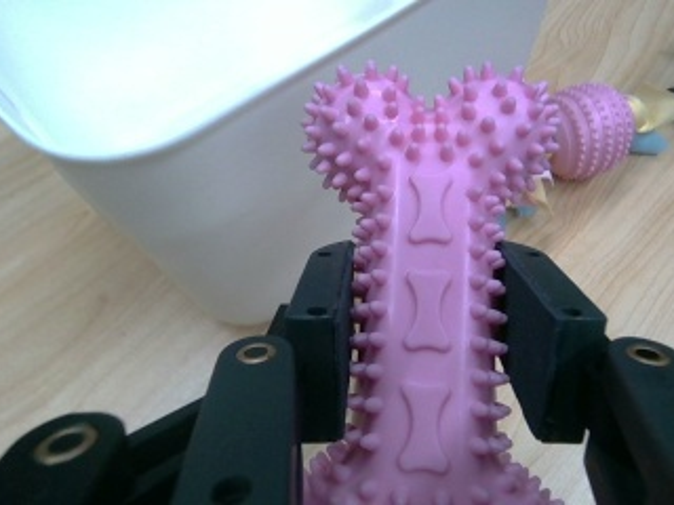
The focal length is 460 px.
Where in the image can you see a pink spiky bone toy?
(424, 285)

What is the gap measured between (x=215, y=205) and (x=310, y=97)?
45 mm

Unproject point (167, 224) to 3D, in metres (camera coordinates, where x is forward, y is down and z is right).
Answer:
(0.149, -0.009, -0.053)

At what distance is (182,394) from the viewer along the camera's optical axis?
0.241 m

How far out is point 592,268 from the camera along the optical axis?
0.833 ft

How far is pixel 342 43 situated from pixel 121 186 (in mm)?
75

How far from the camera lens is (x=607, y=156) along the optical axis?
249 mm

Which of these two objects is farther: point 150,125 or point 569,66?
point 569,66

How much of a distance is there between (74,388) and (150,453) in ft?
0.704

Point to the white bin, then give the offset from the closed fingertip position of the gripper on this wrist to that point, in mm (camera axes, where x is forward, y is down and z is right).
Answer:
(194, 198), offset (30, -24, -63)

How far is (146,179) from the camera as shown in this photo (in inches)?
5.08

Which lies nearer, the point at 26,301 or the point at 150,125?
the point at 26,301

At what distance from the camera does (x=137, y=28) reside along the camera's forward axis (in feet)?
0.888

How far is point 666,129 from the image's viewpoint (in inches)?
11.79

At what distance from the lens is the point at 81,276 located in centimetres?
27.9

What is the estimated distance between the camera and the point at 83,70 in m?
0.262

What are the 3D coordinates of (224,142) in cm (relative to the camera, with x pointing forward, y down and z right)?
(13.2, -3.1, -3.1)

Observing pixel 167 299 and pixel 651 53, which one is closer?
pixel 167 299

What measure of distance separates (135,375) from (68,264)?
0.087 m
